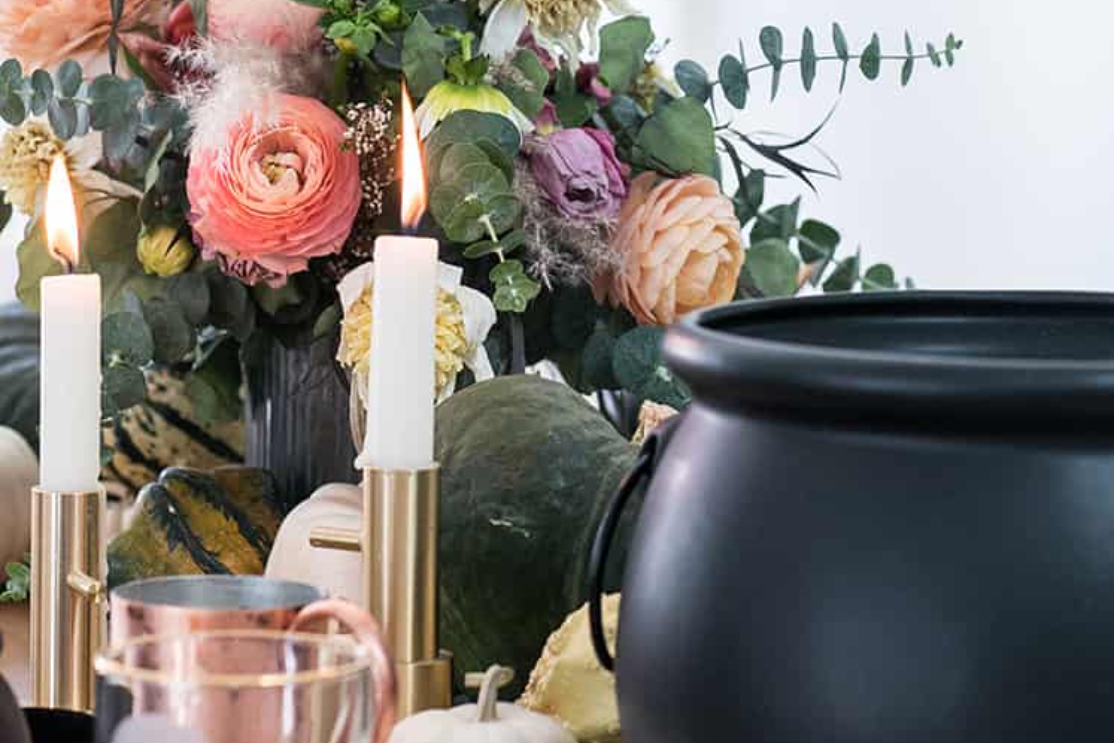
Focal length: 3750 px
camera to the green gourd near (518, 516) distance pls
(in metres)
Maybe 1.593 metres.
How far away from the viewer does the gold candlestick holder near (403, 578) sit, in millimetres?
That's 1473 millimetres.
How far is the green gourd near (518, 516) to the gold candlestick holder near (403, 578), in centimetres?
I'd say 12.7 centimetres.
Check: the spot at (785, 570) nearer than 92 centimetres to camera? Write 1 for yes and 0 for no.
0
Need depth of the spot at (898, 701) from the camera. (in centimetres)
The camera is 120.8 centimetres from the spot at (898, 701).
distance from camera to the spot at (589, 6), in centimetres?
The camera is 186.6 centimetres from the spot at (589, 6).
